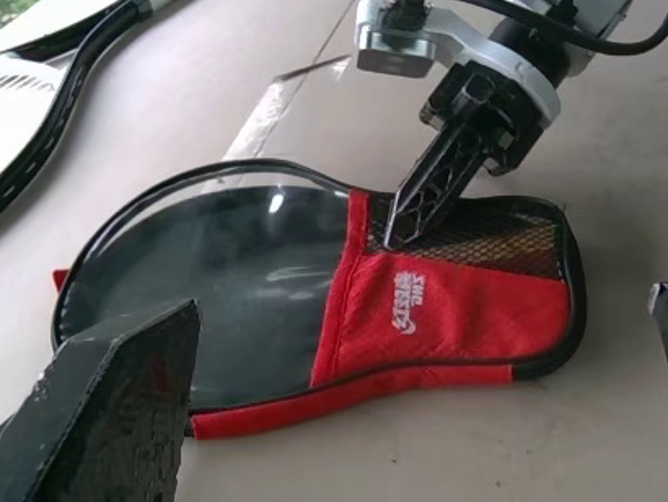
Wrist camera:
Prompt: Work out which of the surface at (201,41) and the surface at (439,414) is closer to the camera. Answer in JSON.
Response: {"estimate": "surface at (439,414)"}

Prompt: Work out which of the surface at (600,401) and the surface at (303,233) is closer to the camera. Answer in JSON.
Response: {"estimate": "surface at (600,401)"}

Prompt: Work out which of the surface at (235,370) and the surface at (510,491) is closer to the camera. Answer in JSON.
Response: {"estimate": "surface at (510,491)"}

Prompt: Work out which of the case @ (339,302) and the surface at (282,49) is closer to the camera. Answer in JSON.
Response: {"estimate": "case @ (339,302)"}

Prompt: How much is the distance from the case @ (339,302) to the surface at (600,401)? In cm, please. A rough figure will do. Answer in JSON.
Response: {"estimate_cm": 13}

